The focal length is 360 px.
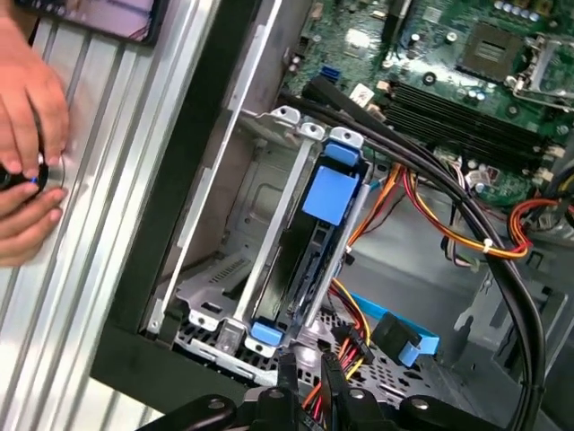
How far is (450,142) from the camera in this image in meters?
0.305

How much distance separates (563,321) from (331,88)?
0.215m

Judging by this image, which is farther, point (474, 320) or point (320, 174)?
point (474, 320)

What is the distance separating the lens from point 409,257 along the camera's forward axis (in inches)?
13.34

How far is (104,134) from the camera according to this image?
37.1 cm

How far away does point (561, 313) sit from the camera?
0.735ft

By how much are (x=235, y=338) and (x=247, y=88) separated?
5.41 inches

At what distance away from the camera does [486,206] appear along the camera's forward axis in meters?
0.310

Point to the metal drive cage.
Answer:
(235, 296)

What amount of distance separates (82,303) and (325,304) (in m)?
0.267

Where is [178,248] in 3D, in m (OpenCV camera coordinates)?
(-0.058, 0.015, 0.190)

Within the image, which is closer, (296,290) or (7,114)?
(296,290)

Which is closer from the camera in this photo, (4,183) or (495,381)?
(495,381)

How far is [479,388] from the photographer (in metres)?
0.280

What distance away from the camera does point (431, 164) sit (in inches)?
9.94

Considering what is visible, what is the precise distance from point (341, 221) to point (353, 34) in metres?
0.206

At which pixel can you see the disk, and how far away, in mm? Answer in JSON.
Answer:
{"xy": [316, 235], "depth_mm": 196}

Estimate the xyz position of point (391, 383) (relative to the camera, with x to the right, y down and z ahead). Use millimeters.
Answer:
(74, 116, 248)

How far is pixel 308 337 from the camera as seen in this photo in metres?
0.258
